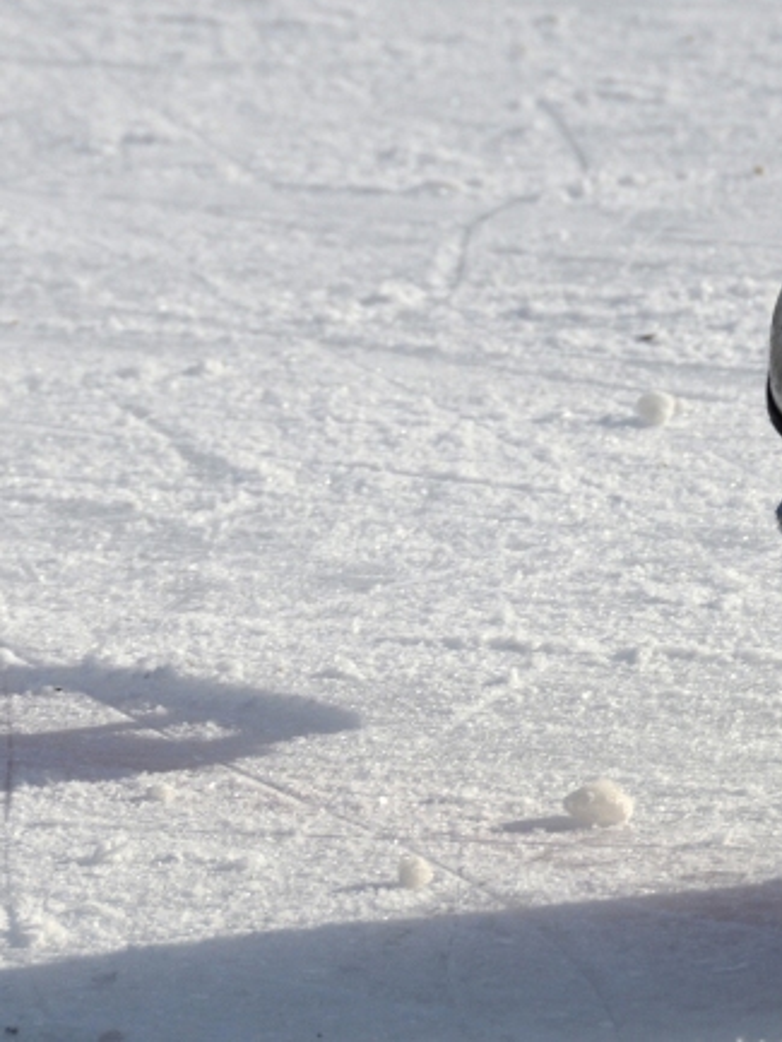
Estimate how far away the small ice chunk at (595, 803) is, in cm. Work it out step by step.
Edges: (563, 803), (634, 803)
True span ≈ 2.2 cm
Span in the image = 634 - 563 = 71 px
Focal length ≈ 12970 px
Depth = focal length * true span / span in the image = 12970 * 2.2 / 71 = 401.9 cm
